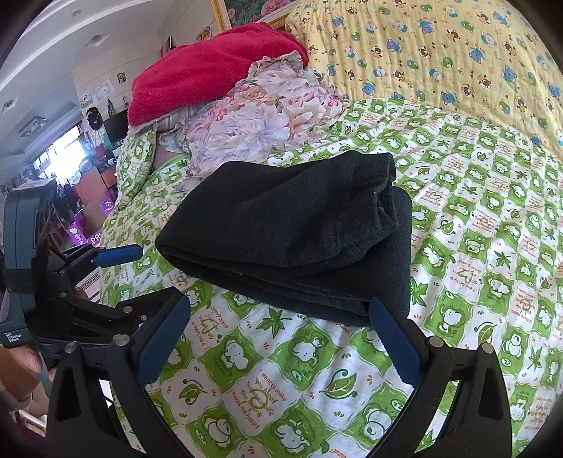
**Out of the surface at (281, 335) and the surface at (197, 309), which is closer in?**
The surface at (281, 335).

**quick q: the surface at (460, 204) under 500 mm from the cam? Return a boolean.**
True

**Need to know the nearer one: the surface at (247, 382) or the surface at (250, 198).**
The surface at (247, 382).

